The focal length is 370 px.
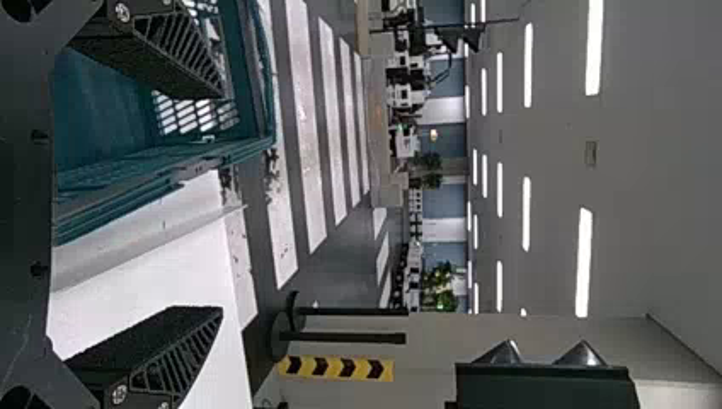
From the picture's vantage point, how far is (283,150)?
9.093ft

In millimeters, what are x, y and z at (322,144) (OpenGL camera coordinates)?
(-392, 600, -3772)

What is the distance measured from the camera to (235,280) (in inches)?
80.60

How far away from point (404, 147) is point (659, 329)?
6884 millimetres

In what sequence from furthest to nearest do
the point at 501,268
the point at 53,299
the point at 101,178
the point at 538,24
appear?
1. the point at 501,268
2. the point at 538,24
3. the point at 53,299
4. the point at 101,178

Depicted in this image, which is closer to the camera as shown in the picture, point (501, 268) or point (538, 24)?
point (538, 24)

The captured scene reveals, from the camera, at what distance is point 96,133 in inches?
14.74

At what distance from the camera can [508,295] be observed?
762.9cm

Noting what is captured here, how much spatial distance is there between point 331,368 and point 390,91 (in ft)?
23.919

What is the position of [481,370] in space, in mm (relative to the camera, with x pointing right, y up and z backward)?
(531, -745, -1628)

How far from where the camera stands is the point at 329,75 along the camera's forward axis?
13.447ft

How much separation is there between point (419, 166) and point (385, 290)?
18.541 ft

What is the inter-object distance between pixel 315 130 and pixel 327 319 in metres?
1.753

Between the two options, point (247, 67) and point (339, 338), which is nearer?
point (247, 67)

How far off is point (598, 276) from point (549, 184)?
1.720 m

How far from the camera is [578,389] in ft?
4.997

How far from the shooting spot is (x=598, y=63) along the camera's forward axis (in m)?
3.462

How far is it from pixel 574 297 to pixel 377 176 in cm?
376.2

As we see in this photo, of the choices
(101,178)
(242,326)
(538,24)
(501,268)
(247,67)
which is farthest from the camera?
(501,268)

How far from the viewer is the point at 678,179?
2417 mm

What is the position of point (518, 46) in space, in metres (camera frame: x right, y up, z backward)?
(2.690, 2.670, -6.277)

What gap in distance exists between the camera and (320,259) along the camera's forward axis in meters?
3.614

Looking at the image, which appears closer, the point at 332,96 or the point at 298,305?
the point at 298,305
